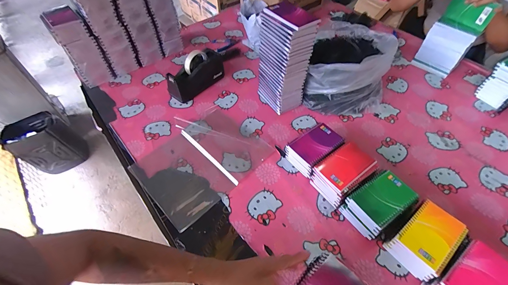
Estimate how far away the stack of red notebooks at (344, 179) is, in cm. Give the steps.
Opposite edges: (319, 193), (364, 151)
Physical size ≈ 15.1 cm
Apparent size = √((364 - 319)² + (193 - 151)²) = 62 px
Focal length ≈ 250 px
Distance = focal length × physical size / apparent size = 250 × 15.1 / 62 = 60.9 cm
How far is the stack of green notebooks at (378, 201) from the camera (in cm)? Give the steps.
Opposite edges: (351, 224), (406, 184)
Physical size ≈ 15.5 cm
Apparent size = √((406 - 351)² + (224 - 184)²) = 68 px
Distance = focal length × physical size / apparent size = 250 × 15.5 / 68 = 57.0 cm
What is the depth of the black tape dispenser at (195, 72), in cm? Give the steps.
Opposite edges: (168, 92), (221, 55)
Physical size ≈ 21.8 cm
Apparent size = √((221 - 168)² + (92 - 55)²) = 65 px
Distance = focal length × physical size / apparent size = 250 × 21.8 / 65 = 83.8 cm
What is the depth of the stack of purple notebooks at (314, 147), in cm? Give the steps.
Opposite edges: (294, 167), (332, 129)
Physical size ≈ 14.2 cm
Apparent size = √((332 - 294)² + (167 - 129)²) = 54 px
Distance = focal length × physical size / apparent size = 250 × 14.2 / 54 = 65.7 cm
